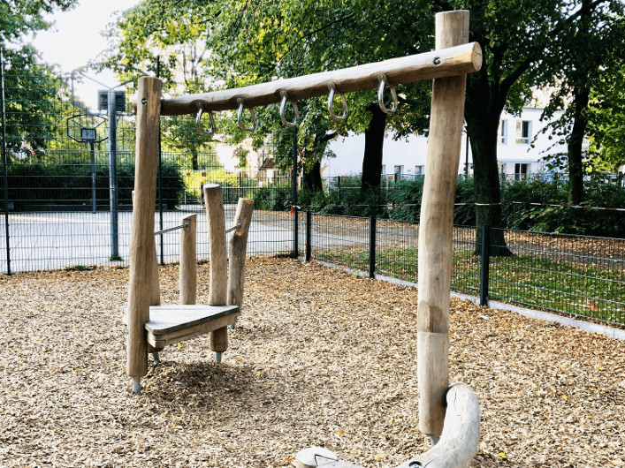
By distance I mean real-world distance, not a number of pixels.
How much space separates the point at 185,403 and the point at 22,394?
3.92 ft

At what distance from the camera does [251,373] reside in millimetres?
4767

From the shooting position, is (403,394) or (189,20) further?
(189,20)

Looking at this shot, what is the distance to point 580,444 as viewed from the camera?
11.6 feet

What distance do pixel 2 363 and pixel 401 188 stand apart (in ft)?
57.9

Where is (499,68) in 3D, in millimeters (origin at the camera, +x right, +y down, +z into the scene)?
(3274, -2903, 10542)

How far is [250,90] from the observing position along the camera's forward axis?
12.7 feet

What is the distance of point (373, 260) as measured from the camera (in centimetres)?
918

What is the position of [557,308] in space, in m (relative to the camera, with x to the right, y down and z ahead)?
(2.67, 0.82, 6.62)

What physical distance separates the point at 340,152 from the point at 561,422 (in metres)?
34.9

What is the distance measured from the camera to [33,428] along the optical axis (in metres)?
3.59

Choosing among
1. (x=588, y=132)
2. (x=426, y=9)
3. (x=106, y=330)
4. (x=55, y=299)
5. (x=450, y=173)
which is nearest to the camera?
(x=450, y=173)

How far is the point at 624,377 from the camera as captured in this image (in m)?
4.76

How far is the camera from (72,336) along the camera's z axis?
571 cm

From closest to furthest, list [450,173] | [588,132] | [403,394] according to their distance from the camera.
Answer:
[450,173]
[403,394]
[588,132]

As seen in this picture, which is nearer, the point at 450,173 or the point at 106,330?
the point at 450,173

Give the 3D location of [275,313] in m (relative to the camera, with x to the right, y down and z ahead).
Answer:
(-0.44, 0.93, 6.94)

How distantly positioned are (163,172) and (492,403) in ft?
26.8

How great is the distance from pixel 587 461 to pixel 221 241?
9.97ft

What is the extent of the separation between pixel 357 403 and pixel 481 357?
161 cm

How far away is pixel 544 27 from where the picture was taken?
879 centimetres

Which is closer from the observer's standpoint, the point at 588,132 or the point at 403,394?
the point at 403,394

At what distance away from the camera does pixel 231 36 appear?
1157 cm
